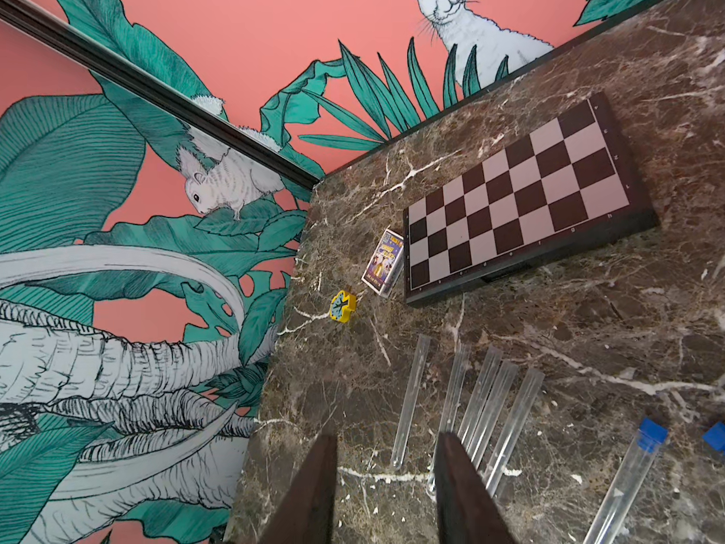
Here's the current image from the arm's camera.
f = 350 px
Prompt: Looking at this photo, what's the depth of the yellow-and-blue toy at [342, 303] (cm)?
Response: 59.1

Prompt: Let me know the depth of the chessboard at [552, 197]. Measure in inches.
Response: 14.1

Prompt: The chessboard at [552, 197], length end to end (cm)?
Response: 27.5

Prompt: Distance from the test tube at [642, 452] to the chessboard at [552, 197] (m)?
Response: 0.214

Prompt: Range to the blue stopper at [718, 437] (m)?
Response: 0.231

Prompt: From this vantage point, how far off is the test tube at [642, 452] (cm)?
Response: 26.3

